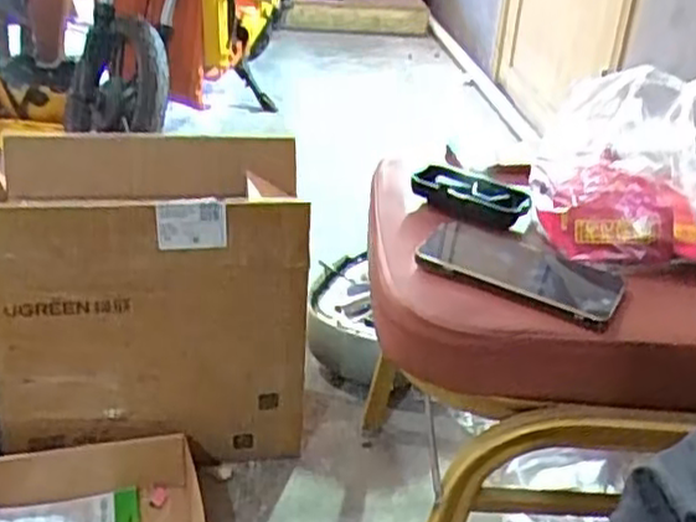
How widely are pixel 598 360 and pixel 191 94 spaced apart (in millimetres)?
1491

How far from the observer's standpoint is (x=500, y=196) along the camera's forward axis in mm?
753

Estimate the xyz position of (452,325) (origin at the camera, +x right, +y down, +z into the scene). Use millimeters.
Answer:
(81, 50, 617)

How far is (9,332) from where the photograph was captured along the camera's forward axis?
0.93 metres

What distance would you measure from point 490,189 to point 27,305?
52.5 centimetres

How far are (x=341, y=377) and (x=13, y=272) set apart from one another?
579 millimetres

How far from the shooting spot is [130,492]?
1.05 m

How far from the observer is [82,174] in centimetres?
103.3

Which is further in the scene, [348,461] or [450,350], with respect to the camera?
[348,461]

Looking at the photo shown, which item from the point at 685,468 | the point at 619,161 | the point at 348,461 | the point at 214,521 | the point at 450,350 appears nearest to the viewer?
the point at 685,468

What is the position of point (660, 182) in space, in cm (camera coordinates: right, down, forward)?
(27.2, -6.8, 69.2)

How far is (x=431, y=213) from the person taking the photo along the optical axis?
0.75 metres

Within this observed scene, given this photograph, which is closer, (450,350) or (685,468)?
(685,468)

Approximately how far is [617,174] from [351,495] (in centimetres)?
62.3

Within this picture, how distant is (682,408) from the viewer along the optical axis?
2.033ft

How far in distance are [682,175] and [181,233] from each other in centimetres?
52.2

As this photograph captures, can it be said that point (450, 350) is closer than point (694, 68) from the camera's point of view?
Yes

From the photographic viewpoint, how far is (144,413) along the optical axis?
3.466 ft

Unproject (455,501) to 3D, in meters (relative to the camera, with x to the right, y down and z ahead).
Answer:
(0.087, 0.193, 0.641)

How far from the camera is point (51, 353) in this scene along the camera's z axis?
0.96 m

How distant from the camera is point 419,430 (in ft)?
4.08

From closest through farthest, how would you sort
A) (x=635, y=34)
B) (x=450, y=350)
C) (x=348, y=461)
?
1. (x=450, y=350)
2. (x=348, y=461)
3. (x=635, y=34)

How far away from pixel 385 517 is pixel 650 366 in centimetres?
56.3
